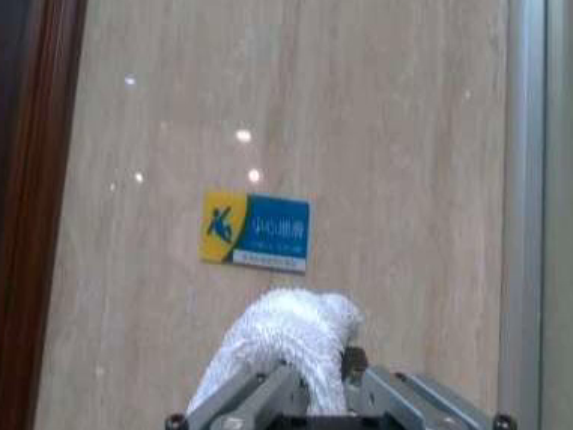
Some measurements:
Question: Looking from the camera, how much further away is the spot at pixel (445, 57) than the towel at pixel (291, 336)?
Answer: approx. 40.6 cm

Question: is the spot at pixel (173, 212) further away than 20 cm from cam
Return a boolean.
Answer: true

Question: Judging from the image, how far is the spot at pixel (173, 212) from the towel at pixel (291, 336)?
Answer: approx. 40.0 cm

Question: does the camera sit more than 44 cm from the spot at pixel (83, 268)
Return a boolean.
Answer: true

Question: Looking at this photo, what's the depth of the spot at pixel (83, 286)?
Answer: approx. 54.8 cm

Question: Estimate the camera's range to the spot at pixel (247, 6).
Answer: approx. 58.3 cm

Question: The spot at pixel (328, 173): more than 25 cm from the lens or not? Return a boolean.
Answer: true

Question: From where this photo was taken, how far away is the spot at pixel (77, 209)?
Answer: approx. 55.5 cm

